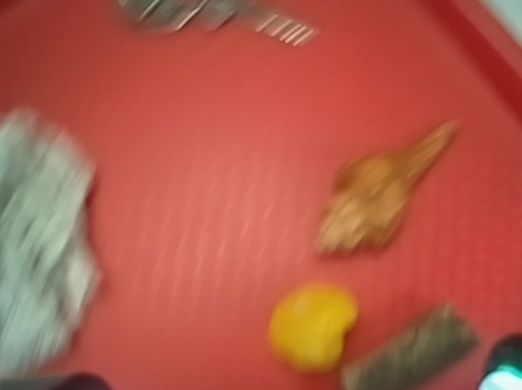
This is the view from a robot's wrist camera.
Reading the image line by line, starting at the top like a page of text, which of the shell or the duck comes earlier? the shell
Which side of the image centre is crowded by the shell, left or right? right
